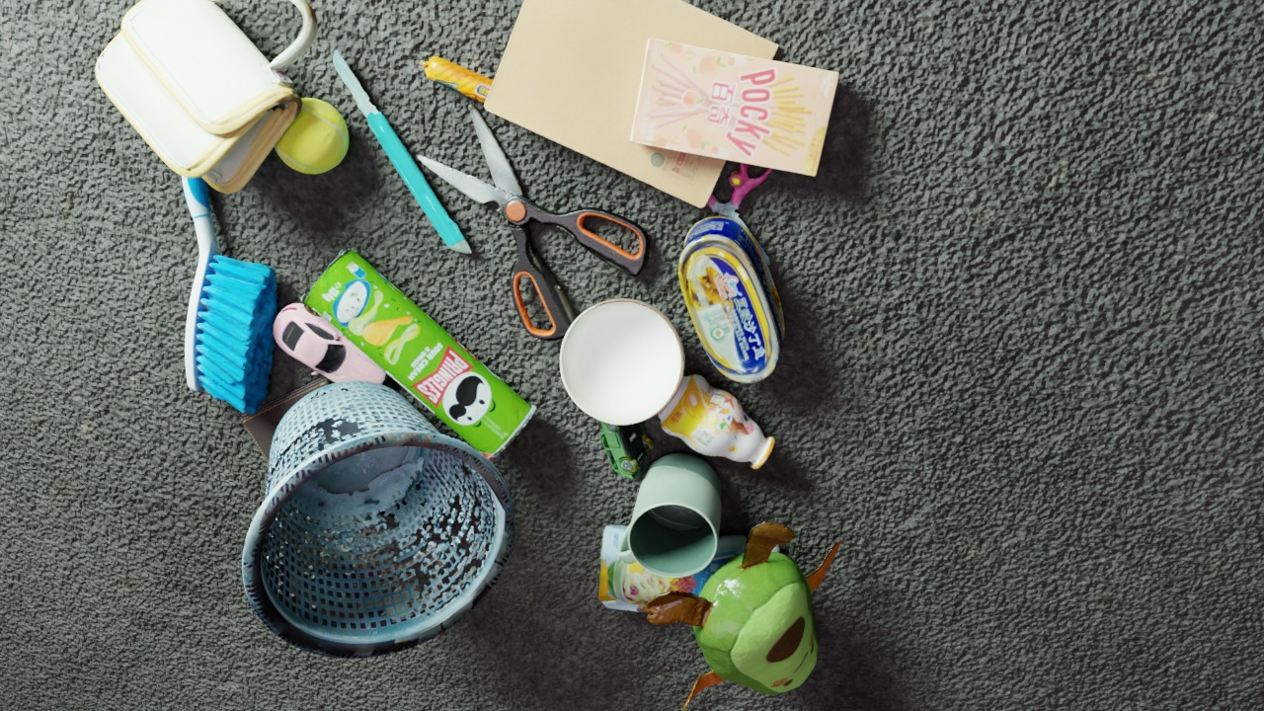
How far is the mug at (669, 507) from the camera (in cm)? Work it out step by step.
Edge pixels: (672, 453), (671, 577)
Real size across the line of sight: about 12.0 cm
Size in pixels = sqrt((672 - 671)^2 + (577 - 453)^2) = 124 px
Focal length: about 910 px
Depth = focal length * real size / size in pixels = 910 * 12.0 / 124 = 88.1 cm
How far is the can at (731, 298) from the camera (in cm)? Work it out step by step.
Edge pixels: (706, 217), (761, 380)
Real size across the line of sight: about 15.4 cm
Size in pixels = sqrt((761 - 706)^2 + (380 - 217)^2) = 172 px
Depth = focal length * real size / size in pixels = 910 * 15.4 / 172 = 81.5 cm
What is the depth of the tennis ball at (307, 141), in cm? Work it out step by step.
Edge pixels: (332, 105), (295, 170)
Real size across the line of sight: about 6.6 cm
Size in pixels = sqrt((332 - 295)^2 + (170 - 105)^2) = 75 px
Depth = focal length * real size / size in pixels = 910 * 6.6 / 75 = 80.1 cm
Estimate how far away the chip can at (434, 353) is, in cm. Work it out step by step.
Edge pixels: (323, 273), (516, 436)
Real size across the line of sight: about 24.2 cm
Size in pixels = sqrt((516 - 323)^2 + (436 - 273)^2) = 253 px
Depth = focal length * real size / size in pixels = 910 * 24.2 / 253 = 87.0 cm
